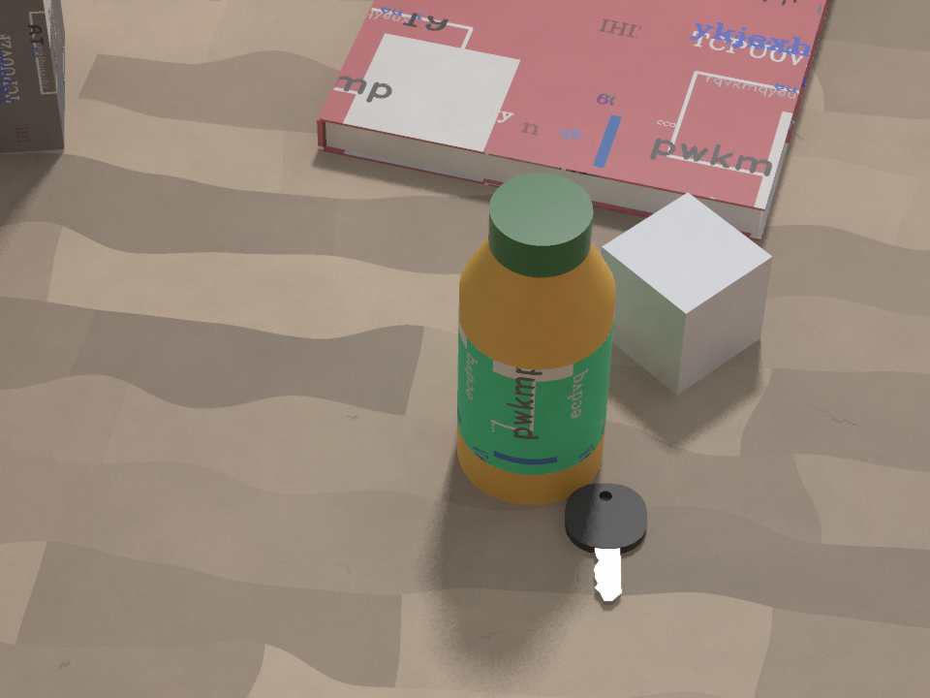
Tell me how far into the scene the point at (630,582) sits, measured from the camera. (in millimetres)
Its depth is about 774 mm.
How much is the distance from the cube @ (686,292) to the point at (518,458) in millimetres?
Somewhere around 79 mm.
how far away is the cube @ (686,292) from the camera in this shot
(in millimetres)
803 mm from the camera.
